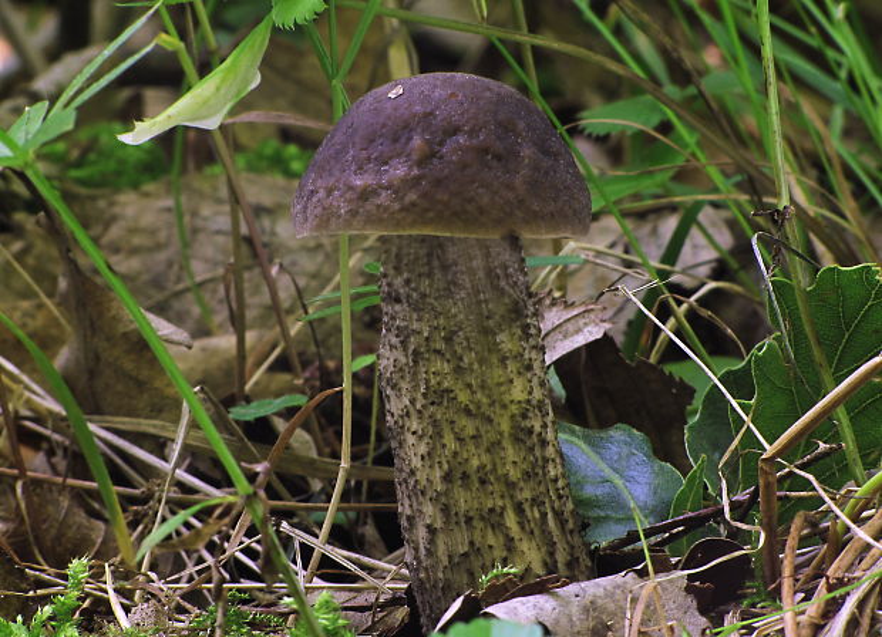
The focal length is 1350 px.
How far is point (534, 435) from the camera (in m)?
0.313
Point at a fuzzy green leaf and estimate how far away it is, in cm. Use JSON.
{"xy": [616, 478], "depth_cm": 33.2}
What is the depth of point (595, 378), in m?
0.375
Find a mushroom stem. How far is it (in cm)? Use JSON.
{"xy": [471, 418], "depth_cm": 30.9}
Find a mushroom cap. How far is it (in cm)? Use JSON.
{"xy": [444, 167], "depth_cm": 28.3}
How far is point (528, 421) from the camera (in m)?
0.311
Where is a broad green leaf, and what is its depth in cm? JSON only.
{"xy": [211, 91], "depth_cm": 27.5}
